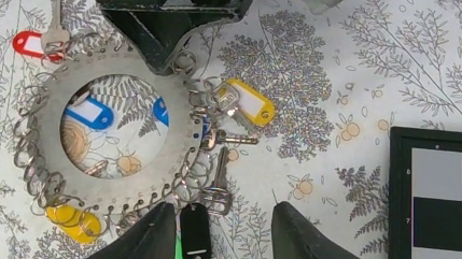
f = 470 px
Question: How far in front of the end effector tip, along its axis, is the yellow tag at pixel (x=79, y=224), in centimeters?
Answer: 10.1 centimeters more.

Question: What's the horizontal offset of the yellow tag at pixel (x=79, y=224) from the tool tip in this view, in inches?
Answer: It comes to 4.3 inches to the left.

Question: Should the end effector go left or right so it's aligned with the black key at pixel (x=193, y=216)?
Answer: Left for the black key at pixel (x=193, y=216).

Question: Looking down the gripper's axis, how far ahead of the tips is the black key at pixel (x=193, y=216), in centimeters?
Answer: Close to 10.4 centimeters.

